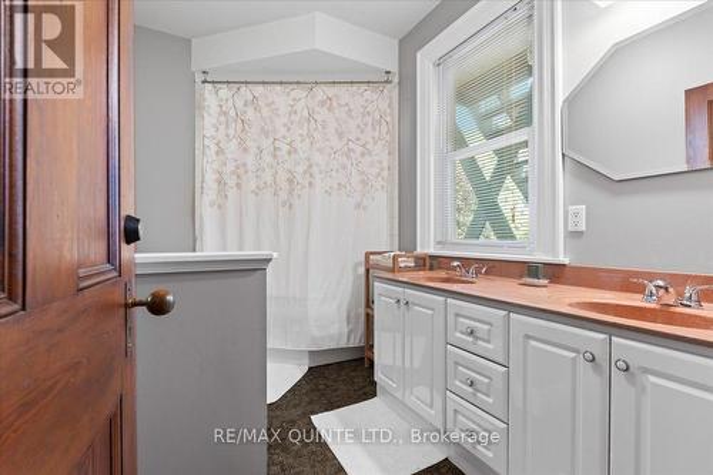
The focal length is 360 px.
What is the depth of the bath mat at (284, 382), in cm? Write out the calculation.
Endpoints: (266, 370), (308, 370)
True size ≈ 30.5 cm
Size in the image = 308 - 266 = 42 px
Distance = focal length * true size / size in the image = 360 * 30.5 / 42 = 261.4 cm
